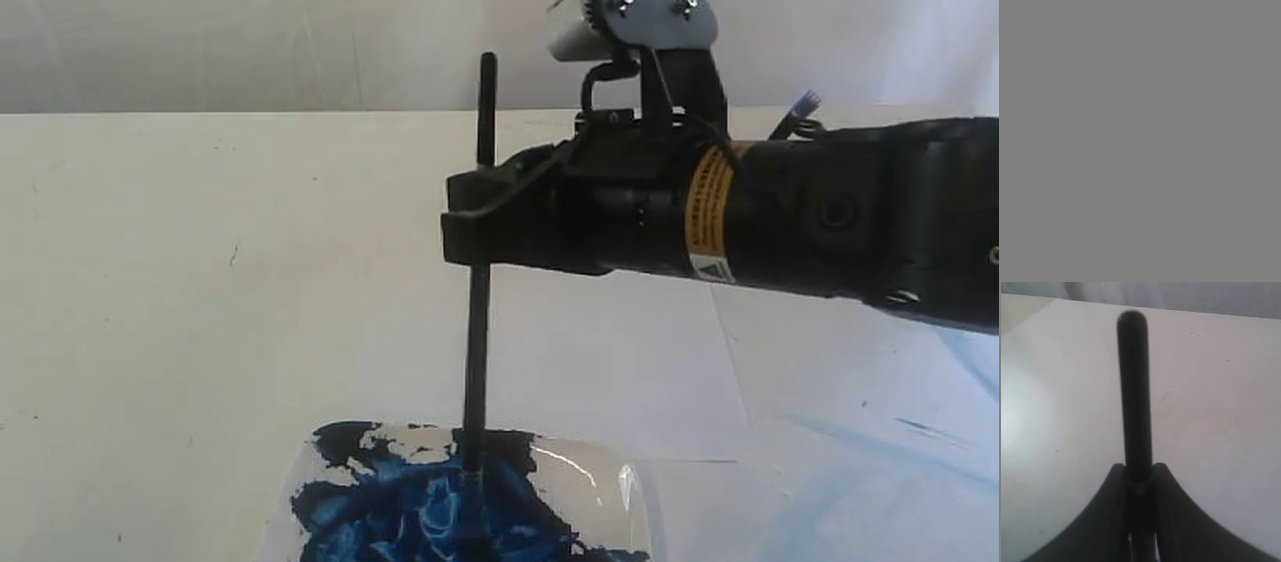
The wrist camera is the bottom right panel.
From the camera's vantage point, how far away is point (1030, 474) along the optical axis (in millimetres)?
476

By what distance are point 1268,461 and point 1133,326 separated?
326 millimetres

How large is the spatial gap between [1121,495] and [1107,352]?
2.011 feet

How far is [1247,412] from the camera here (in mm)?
419

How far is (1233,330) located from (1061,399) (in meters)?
0.377

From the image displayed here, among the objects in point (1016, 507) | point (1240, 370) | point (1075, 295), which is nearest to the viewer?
point (1016, 507)

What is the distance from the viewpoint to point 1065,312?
0.955 m

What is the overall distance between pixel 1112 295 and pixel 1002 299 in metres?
0.706

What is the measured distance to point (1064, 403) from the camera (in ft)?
1.922

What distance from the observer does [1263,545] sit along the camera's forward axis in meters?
0.298

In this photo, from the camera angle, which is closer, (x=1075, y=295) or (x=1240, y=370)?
(x=1240, y=370)

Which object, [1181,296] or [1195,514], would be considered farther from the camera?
[1181,296]

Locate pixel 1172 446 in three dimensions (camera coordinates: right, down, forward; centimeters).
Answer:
(4.6, 3.6, 42.0)

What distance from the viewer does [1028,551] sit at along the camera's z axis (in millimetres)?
381

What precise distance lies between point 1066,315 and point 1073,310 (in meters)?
0.038

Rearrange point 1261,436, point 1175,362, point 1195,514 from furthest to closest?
point 1175,362
point 1261,436
point 1195,514

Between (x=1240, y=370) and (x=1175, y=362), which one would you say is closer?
(x=1240, y=370)

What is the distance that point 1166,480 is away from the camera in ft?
0.329

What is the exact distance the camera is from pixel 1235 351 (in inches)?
20.61

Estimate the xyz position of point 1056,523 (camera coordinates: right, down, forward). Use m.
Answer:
(-0.114, 0.138, 0.396)

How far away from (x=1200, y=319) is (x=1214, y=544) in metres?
0.642

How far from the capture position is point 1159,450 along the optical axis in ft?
1.387

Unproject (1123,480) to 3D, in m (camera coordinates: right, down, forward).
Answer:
(-0.006, 0.021, 0.103)
